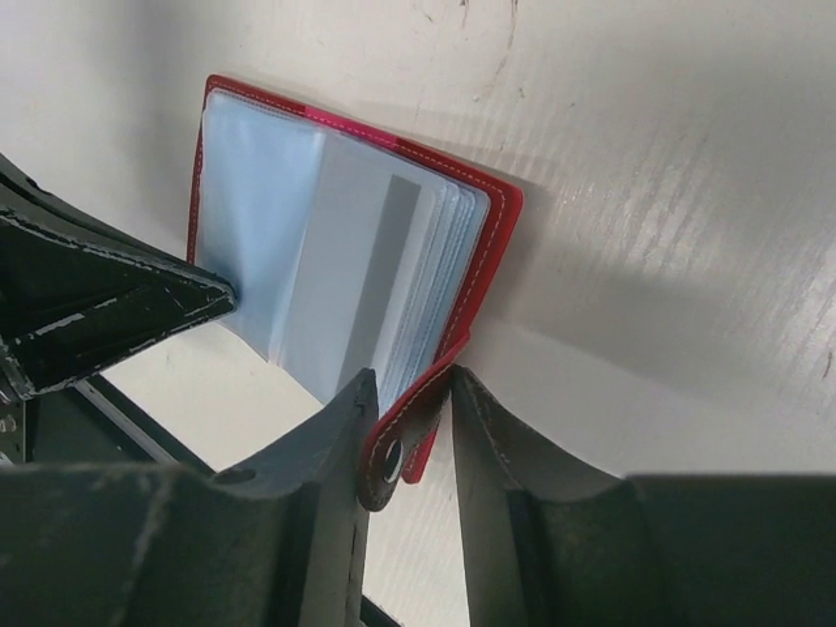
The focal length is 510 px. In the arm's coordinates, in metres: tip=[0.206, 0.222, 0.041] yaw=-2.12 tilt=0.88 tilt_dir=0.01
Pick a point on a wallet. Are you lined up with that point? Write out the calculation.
Wallet: at (358, 242)
Going straight down, the gripper lands at: (464, 358)
Error right in the image ≈ -0.037 m
Error up in the image ≈ 0.039 m
Image right, in the arm's axes = (cos(yaw), sin(yaw)) = (cos(-2.12), sin(-2.12)) = (-0.522, -0.853)
Image up, in the arm's axes = (-sin(yaw), cos(yaw)) = (0.853, -0.522)
Move = error right × image right + error up × image up = -0.037 × (-0.522, -0.853) + 0.039 × (0.853, -0.522) = (0.053, 0.011) m
New position = tip + move = (0.206, 0.222) + (0.053, 0.011) = (0.259, 0.233) m
Length of the move = √(0.053² + 0.011²) = 0.054 m
Lined up (within 0.02 m)? 0.054 ≥ 0.02, so no
